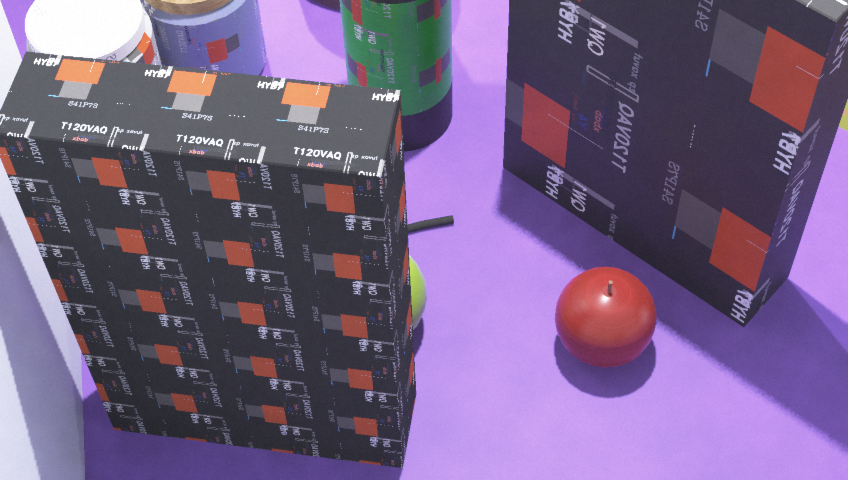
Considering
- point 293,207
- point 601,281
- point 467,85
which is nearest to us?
point 293,207

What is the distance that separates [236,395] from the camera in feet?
2.754

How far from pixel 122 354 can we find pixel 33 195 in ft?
0.490

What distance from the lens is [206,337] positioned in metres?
0.789

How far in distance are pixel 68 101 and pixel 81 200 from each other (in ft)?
0.171

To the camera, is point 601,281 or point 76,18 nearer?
point 601,281

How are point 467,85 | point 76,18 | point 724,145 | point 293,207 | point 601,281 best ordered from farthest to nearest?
point 467,85, point 76,18, point 601,281, point 724,145, point 293,207

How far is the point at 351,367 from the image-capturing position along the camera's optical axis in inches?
31.14

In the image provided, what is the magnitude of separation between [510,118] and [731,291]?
0.190 m

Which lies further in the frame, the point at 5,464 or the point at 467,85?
the point at 467,85

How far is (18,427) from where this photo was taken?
0.720 meters

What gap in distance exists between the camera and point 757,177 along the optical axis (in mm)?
828

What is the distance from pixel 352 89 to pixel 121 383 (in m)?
0.278

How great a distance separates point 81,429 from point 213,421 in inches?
3.61

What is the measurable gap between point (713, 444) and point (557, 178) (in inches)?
8.41

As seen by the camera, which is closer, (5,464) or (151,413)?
(5,464)

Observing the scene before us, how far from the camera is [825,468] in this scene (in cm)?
87.8

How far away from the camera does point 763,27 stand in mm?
745

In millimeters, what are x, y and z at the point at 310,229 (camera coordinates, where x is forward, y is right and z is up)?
(688, -55, 5)

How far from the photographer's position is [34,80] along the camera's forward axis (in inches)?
26.92

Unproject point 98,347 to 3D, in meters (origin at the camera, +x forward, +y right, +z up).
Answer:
(0.818, -0.188, -0.062)

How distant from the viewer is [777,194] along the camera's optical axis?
0.825 meters

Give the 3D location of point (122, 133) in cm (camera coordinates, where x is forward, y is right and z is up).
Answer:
(66.3, -14.1, 5.0)
